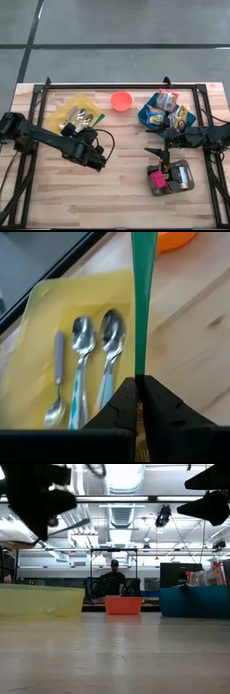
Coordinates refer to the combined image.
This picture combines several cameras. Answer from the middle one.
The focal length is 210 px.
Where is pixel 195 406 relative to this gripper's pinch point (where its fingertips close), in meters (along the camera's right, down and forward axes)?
(0.081, 0.049, 0.127)

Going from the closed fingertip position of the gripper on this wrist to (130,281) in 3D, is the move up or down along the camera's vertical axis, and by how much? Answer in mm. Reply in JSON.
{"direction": "up", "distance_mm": 106}

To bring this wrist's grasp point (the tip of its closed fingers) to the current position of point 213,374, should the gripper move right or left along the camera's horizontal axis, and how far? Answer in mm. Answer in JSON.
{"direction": "right", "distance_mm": 103}

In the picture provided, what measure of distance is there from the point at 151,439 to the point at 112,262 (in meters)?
0.34

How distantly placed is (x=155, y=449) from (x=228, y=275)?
0.27 metres

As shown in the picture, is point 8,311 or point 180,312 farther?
point 8,311

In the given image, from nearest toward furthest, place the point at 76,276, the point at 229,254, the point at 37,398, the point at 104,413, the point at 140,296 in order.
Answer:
1. the point at 104,413
2. the point at 140,296
3. the point at 229,254
4. the point at 37,398
5. the point at 76,276

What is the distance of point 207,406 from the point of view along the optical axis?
0.23m

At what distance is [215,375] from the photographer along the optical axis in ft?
0.78

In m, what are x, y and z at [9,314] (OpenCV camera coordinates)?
(-0.218, -0.067, 0.431)

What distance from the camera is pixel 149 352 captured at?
0.924 ft

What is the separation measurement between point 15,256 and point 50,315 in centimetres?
231.8

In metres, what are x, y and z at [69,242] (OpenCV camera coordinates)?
(-0.413, -0.937, 1.873)

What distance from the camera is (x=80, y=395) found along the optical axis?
0.968 feet

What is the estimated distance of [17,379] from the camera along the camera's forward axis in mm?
319

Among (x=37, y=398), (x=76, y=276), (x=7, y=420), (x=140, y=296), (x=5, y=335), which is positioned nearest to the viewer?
(x=140, y=296)

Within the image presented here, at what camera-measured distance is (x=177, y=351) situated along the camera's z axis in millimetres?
265

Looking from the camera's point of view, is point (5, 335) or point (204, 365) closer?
point (204, 365)

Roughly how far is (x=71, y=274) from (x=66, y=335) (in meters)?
0.13

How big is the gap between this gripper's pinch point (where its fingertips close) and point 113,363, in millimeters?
183

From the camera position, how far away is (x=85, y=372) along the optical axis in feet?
1.03

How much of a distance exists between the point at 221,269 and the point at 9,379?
13.32 inches

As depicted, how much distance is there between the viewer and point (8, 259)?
2292 millimetres

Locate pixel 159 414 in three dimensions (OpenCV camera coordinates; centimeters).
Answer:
(1.4, 2.2, 6.6)

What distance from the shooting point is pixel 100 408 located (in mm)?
283

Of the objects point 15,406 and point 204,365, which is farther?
point 15,406
